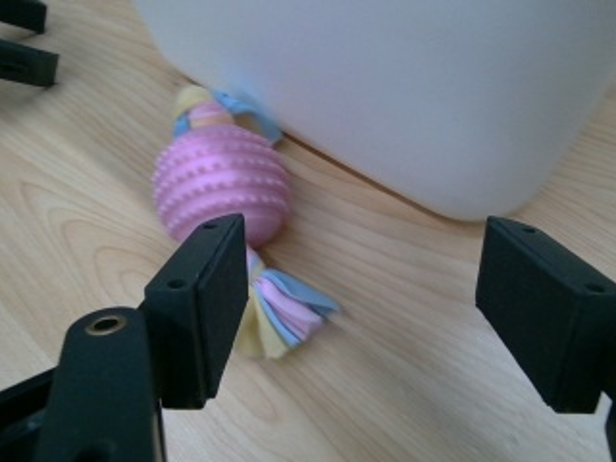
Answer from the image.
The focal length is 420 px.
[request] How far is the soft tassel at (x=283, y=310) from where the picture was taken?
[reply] 160 millimeters.
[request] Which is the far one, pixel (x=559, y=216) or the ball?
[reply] Probably pixel (x=559, y=216).
